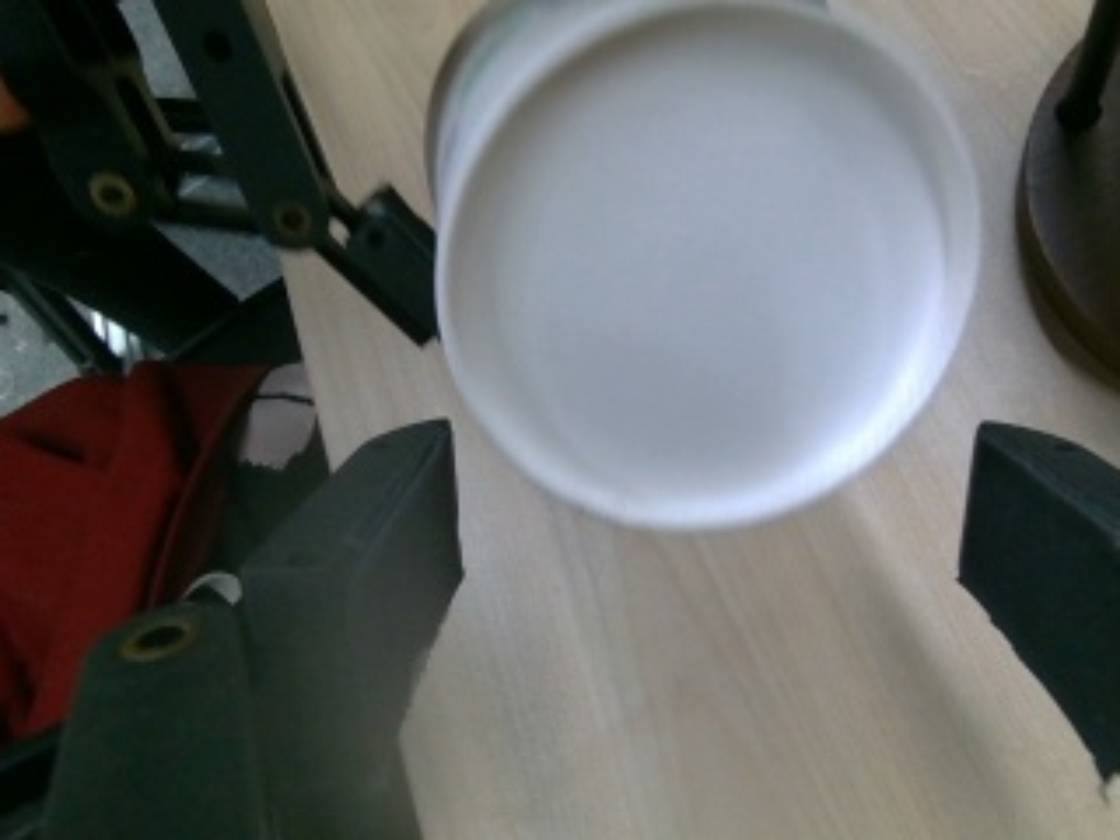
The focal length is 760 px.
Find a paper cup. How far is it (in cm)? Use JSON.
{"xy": [701, 173], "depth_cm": 7.3}
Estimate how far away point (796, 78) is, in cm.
6.9
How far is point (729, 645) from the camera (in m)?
0.163
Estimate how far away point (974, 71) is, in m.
0.180
